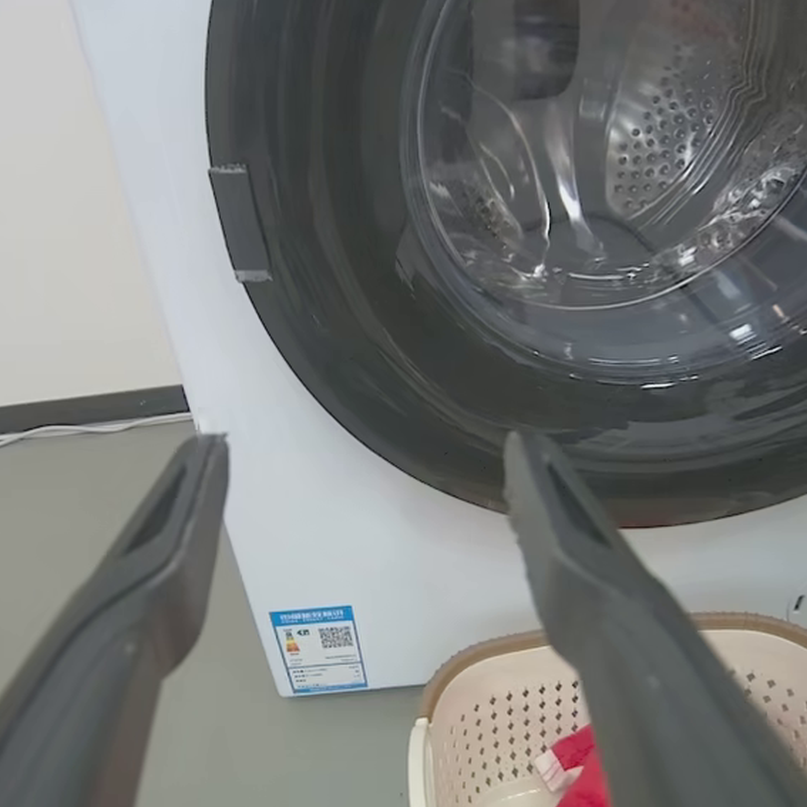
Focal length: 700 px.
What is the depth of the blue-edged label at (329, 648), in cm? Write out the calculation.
Real size ~ 7.1 cm
Opposite edges: (279, 654), (359, 645)
Size in the image = sqrt((359 - 279)**2 + (654 - 645)**2) = 81 px
Depth = focal length * real size / size in the image = 700 * 7.1 / 81 = 61.4 cm
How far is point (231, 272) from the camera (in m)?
0.425
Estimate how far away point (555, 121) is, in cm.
40.4
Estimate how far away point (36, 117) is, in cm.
95.5
